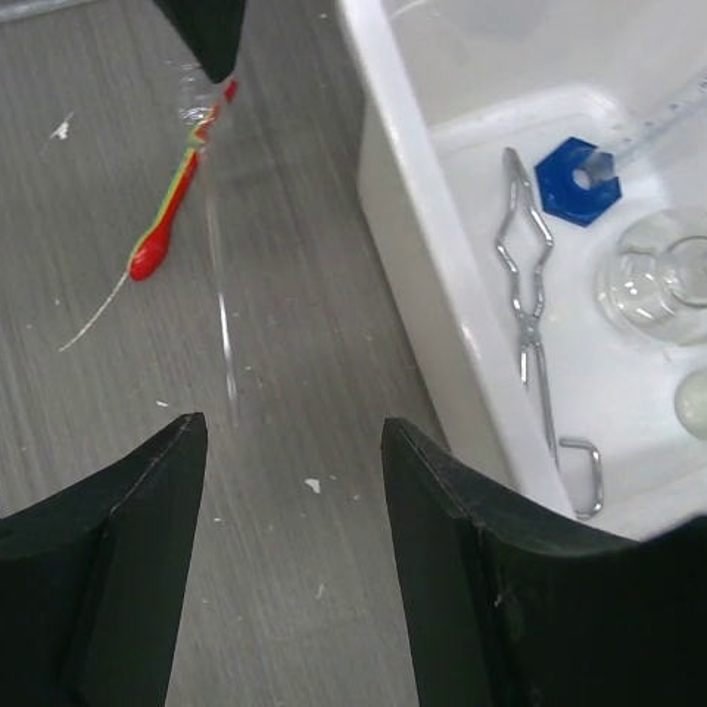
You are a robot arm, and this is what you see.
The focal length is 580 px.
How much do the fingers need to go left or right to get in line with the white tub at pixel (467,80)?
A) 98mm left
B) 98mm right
B

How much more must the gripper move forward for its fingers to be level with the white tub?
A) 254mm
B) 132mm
A

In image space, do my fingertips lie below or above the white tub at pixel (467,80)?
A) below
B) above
A

